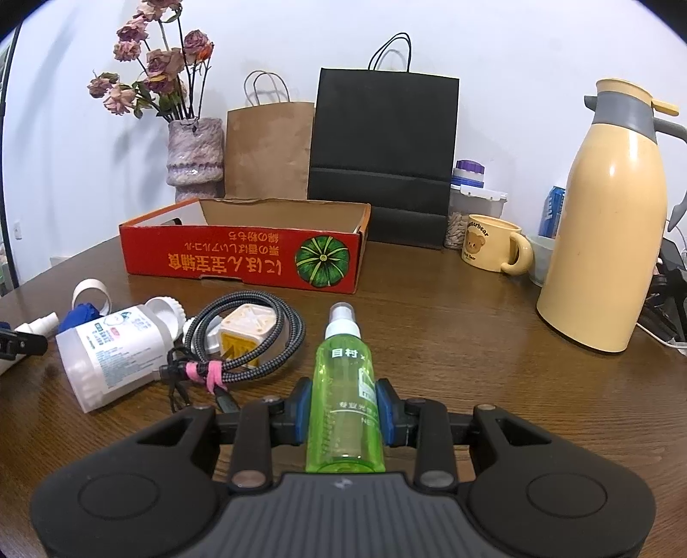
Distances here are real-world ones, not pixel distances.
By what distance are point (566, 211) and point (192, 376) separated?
403 millimetres

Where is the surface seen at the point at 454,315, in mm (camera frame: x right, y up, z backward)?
(118, -6, -332)

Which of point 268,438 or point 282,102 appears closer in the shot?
point 268,438

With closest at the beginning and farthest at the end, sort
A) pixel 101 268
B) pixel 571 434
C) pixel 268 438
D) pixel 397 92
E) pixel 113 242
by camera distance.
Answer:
pixel 268 438, pixel 571 434, pixel 101 268, pixel 397 92, pixel 113 242

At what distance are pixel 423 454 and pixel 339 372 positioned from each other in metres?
0.068

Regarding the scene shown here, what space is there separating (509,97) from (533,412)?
0.642 m

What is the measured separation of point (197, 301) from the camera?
32.1 centimetres

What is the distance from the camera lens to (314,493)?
5.2 centimetres

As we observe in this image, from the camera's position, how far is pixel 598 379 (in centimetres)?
23.4

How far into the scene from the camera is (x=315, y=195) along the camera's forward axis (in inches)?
22.13

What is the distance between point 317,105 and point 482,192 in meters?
0.335

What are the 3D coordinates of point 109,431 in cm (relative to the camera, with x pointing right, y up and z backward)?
(-15.2, -7.8, -15.4)

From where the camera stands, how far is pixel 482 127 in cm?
54.5

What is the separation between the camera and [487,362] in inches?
10.17

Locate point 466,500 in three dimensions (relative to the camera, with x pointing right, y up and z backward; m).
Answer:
(0.023, -0.036, -0.049)

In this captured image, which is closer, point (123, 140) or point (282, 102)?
point (282, 102)

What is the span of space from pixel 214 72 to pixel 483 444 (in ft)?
2.815

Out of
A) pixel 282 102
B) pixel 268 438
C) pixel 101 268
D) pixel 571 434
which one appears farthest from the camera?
pixel 282 102

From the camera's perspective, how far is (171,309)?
23.2cm

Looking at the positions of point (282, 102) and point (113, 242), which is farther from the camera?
point (282, 102)

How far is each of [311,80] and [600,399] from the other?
0.735 m

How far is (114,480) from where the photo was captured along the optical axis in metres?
0.045

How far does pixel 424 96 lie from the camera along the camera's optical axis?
45.2 centimetres
